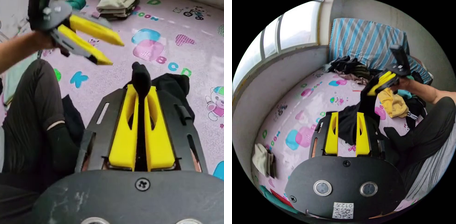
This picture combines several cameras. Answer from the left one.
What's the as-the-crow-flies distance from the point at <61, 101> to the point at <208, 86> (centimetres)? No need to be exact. 65 centimeters
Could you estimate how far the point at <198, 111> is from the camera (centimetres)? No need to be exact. 39 centimeters
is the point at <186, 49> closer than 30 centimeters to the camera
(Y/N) N
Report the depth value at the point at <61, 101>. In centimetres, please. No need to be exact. 61 centimeters
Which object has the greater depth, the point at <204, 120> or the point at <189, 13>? the point at <189, 13>
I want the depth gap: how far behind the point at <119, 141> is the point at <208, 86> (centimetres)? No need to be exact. 32 centimeters
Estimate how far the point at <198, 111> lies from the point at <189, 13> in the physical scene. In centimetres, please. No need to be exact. 63 centimeters
